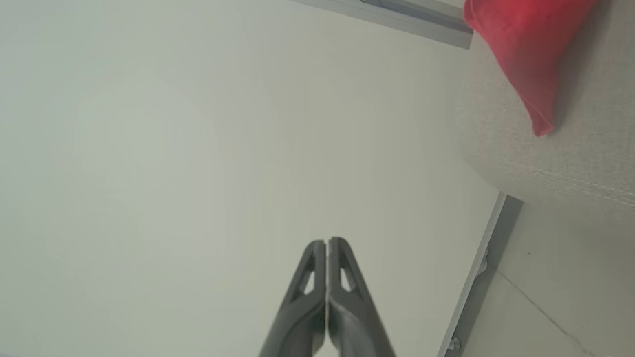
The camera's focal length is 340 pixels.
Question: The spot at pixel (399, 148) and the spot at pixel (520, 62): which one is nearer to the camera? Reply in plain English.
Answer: When the spot at pixel (399, 148) and the spot at pixel (520, 62) are compared by distance to the camera, the closer is the spot at pixel (520, 62).

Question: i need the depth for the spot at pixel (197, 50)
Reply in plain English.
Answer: The spot at pixel (197, 50) appears at a camera distance of 0.724 meters.

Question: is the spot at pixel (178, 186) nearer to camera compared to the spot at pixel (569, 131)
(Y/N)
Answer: N

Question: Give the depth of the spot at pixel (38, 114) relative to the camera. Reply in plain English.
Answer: The spot at pixel (38, 114) is at a depth of 0.730 meters.

